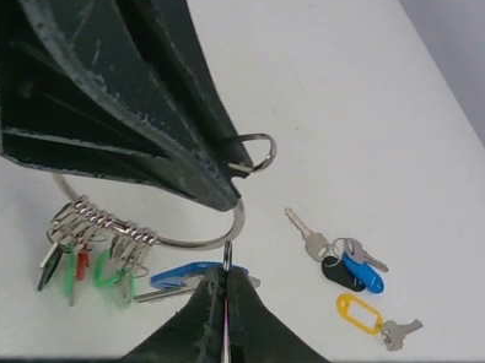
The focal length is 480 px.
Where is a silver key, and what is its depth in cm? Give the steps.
Position in the image: (318, 245)
Edges: (285, 214), (325, 254)
Apparent span = √((325 − 285)² + (254 − 214)²) = 57 px
Physical span ≈ 4.9 cm
Depth = focal length × physical span ÷ apparent span = 480 × 4.9 ÷ 57 = 41.3 cm
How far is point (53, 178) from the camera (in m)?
0.318
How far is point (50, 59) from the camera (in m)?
0.110
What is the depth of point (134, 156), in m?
0.156
